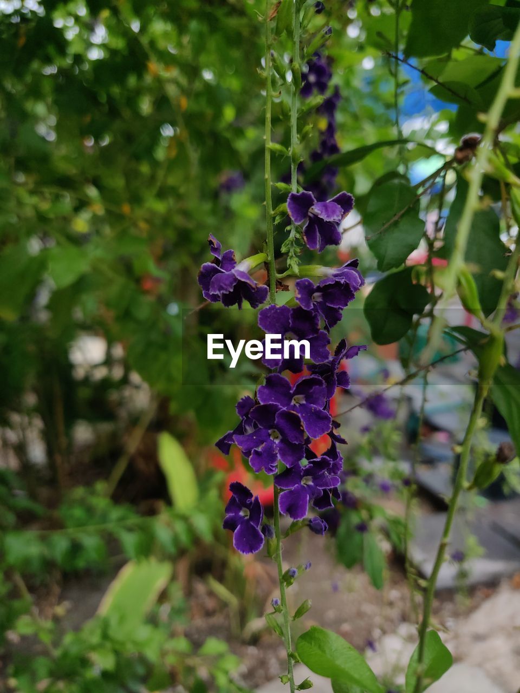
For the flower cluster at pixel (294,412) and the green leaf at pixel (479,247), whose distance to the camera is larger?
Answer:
the green leaf
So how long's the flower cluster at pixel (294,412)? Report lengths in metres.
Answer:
approx. 0.087 metres
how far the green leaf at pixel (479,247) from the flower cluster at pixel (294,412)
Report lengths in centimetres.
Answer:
approx. 8.2 centimetres
